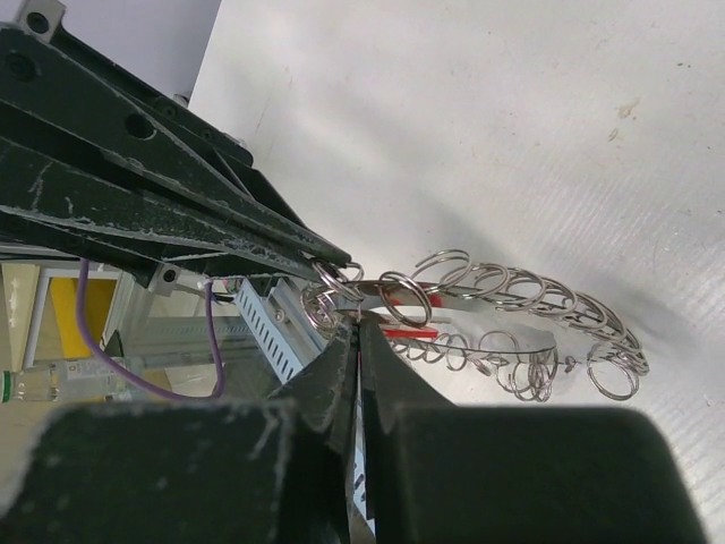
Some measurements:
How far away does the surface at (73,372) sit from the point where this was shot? 69 cm
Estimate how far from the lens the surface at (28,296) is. 176 cm
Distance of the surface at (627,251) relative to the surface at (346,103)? 26 cm
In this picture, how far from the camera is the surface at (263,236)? 15 cm
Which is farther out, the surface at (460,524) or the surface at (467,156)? The surface at (467,156)
